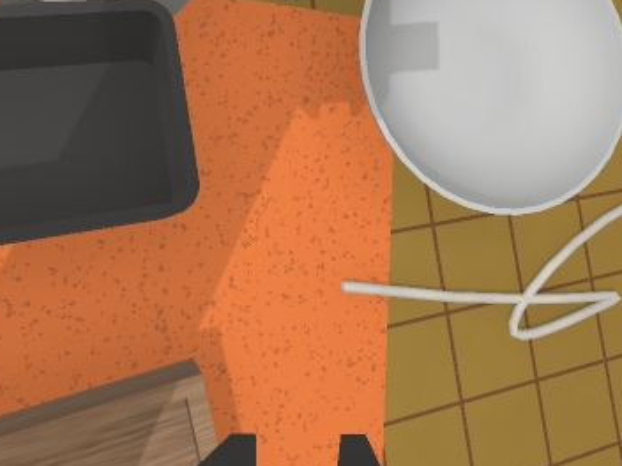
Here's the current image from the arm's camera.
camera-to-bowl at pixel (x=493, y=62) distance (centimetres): 35.8
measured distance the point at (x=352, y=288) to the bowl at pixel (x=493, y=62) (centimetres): 14.8
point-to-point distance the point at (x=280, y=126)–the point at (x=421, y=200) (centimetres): 8.5
